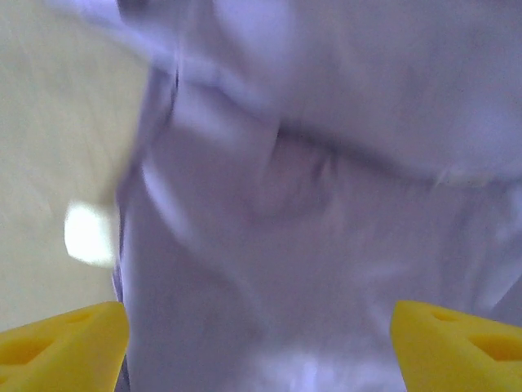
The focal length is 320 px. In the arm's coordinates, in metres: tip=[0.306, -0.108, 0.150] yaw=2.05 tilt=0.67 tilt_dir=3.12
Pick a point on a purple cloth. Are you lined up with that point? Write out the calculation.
Purple cloth: pixel (326, 204)
Spot straight below the gripper: (191, 273)
Error right in the image: about 0.099 m
Error up in the image: about 0.047 m
Image right, in the arm's axes = (cos(yaw), sin(yaw)) = (cos(2.05), sin(2.05)) = (-0.461, 0.887)
Image up, in the arm's axes = (-sin(yaw), cos(yaw)) = (-0.887, -0.461)
Move = error right * image right + error up * image up = 0.099 * (-0.461, 0.887) + 0.047 * (-0.887, -0.461) = (-0.087, 0.066) m
New position = tip + move = (0.306, -0.108) + (-0.087, 0.066) = (0.219, -0.042) m
Distance to move = sqrt((-0.087)^2 + 0.066^2) = 0.109 m
Lined up (within 0.02 m)? 0.109 >= 0.02, so no
